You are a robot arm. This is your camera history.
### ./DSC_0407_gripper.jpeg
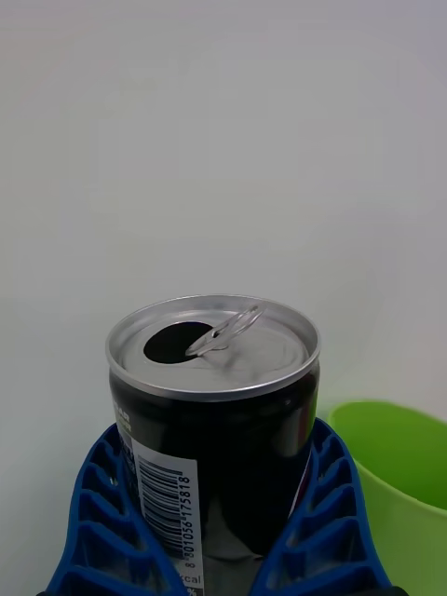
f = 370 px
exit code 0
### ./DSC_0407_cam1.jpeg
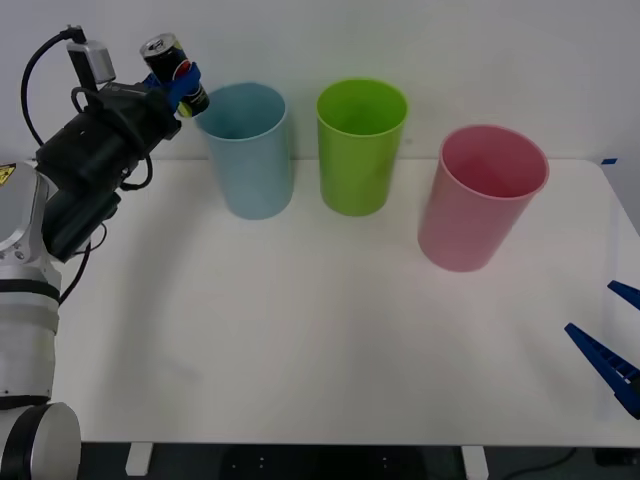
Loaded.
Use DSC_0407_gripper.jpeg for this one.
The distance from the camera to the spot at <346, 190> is 331 millimetres.
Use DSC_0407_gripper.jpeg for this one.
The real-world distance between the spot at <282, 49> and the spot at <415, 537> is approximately 385 millimetres.
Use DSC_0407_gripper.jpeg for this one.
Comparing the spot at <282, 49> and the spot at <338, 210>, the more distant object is the spot at <338, 210>.
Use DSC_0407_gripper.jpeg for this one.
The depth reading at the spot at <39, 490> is 287 millimetres.
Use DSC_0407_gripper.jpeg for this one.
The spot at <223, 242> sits 293 millimetres from the camera.
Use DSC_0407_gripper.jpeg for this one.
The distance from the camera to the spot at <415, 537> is 282 millimetres.
